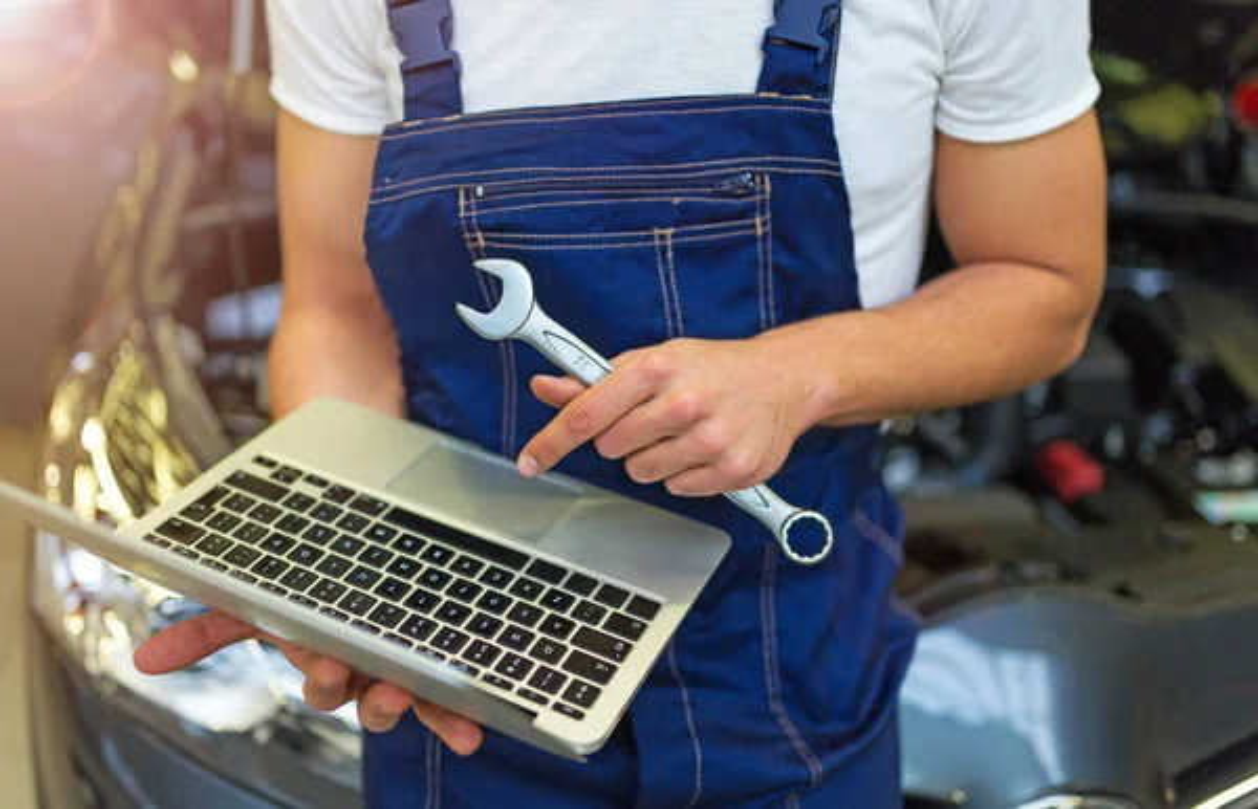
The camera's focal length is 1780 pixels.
Could you estimate how far the laptop keyboard seen at (418, 583) is from the camera, in centimetres? No need to be exact.

101 cm.

What depth would a depth sensor at the camera report for the spacebar key seen at (458, 539), in centimetres? No need to be exact.

104 cm.

From where this photo was taken, how far away is the surface at (785, 244), in centimetres? No need to be exact.

105 cm.

